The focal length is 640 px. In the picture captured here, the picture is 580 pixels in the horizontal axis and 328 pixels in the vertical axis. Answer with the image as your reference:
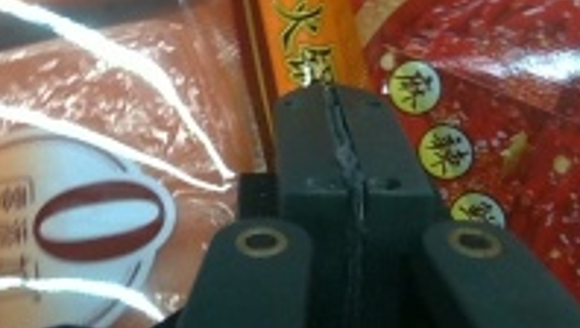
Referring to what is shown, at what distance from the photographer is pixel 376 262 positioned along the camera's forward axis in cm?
8.1

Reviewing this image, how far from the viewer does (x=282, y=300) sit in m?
0.065

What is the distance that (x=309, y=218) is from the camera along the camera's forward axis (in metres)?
0.080

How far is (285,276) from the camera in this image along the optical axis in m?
0.068

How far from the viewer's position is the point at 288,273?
0.069 m

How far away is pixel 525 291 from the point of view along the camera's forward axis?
0.065 metres

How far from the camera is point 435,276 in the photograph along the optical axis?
69 mm
